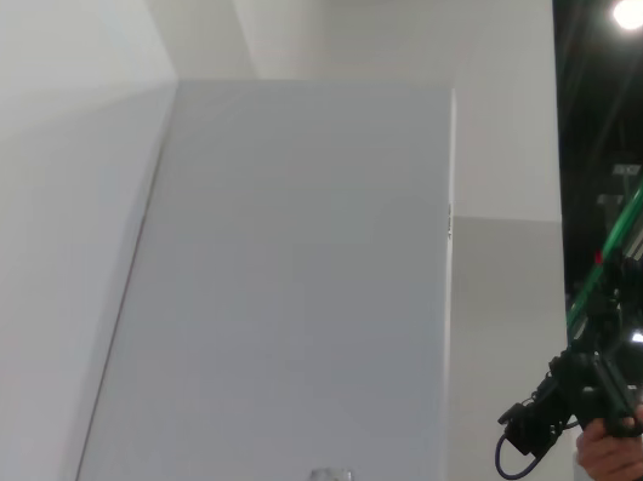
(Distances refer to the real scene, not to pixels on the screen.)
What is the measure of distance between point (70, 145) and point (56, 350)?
0.680 feet

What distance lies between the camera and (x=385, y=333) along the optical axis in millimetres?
859

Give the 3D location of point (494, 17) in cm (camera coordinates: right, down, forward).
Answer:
(61.0, -78.9, 260.9)

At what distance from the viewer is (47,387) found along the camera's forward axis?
72.8cm

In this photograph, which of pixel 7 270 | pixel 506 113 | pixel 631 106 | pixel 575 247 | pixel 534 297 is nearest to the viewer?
pixel 7 270

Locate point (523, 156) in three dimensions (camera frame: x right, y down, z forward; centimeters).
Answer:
(62.6, -26.0, 229.1)

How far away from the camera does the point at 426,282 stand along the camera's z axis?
0.887 metres

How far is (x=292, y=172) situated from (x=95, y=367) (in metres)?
0.344

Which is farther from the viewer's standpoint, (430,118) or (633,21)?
(633,21)

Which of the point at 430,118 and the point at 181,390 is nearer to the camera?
the point at 181,390

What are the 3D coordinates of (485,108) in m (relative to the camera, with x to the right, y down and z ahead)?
(0.534, -0.430, 2.398)

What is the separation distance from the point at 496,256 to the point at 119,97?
147.1 centimetres

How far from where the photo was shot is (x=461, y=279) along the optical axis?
2.095 meters

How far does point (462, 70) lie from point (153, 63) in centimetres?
170.5

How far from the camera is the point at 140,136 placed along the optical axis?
93.1 cm

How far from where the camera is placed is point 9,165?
2.133 feet

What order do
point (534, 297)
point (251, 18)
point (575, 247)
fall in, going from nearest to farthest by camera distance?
point (251, 18) → point (534, 297) → point (575, 247)

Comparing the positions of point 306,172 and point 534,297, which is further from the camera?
point 534,297

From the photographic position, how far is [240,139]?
0.995 meters

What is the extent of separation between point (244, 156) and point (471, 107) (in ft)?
5.164

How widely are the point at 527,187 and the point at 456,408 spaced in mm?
727

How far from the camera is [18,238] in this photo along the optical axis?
66.7 centimetres

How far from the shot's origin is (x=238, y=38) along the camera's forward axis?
1.460 m
